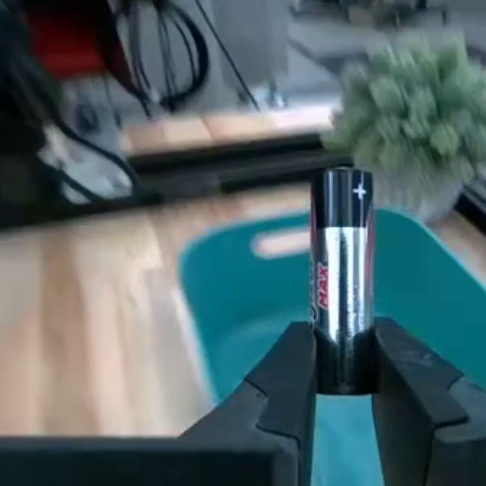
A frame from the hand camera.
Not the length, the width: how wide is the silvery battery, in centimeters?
1.4cm
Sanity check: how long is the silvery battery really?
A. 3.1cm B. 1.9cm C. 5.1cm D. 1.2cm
C. 5.1cm
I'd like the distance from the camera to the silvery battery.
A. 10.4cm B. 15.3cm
A. 10.4cm
